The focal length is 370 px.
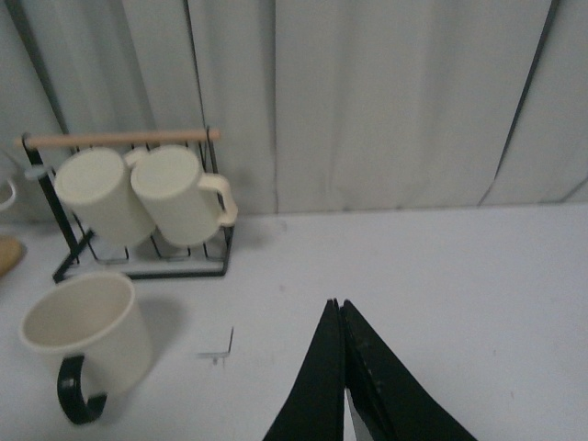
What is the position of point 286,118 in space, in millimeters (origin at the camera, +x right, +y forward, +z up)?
(-11, 492, 144)

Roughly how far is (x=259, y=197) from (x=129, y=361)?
1.037 ft

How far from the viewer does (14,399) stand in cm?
34.3

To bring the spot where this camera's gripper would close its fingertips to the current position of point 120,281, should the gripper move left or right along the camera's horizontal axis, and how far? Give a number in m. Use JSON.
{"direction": "left", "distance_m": 0.173}

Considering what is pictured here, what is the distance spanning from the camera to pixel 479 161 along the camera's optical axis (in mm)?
545

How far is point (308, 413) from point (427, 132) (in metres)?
0.515

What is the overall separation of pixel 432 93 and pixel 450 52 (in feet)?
0.167

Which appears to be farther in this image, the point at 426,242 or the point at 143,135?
the point at 426,242

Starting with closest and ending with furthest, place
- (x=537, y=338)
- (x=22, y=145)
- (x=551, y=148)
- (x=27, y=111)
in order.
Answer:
1. (x=537, y=338)
2. (x=22, y=145)
3. (x=27, y=111)
4. (x=551, y=148)

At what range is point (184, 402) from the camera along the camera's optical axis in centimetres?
33.6

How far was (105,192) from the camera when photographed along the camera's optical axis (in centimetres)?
37.2

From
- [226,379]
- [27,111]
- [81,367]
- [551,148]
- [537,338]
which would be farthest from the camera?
[551,148]

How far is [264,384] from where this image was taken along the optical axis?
35.1 centimetres

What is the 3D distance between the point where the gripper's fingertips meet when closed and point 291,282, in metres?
0.377

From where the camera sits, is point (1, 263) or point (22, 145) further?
point (1, 263)

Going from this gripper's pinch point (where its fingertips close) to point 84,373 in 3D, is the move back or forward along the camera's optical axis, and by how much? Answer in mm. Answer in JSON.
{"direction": "forward", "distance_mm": 191}

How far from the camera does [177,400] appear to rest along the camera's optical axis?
33.9cm

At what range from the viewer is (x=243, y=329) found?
410 millimetres

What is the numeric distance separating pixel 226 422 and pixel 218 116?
361 millimetres

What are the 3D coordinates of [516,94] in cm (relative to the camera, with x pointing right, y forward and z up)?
(29.4, 47.9, 17.3)

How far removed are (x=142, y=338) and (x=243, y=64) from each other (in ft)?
1.088

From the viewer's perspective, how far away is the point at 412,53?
446mm

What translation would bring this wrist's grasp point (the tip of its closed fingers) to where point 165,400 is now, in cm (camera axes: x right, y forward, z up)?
(-12.8, 23.9, -14.1)

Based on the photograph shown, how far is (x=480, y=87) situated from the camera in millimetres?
474

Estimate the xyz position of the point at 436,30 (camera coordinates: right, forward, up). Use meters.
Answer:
(0.170, 0.432, 0.231)

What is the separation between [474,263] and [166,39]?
19.06 inches

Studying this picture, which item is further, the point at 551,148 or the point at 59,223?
the point at 551,148
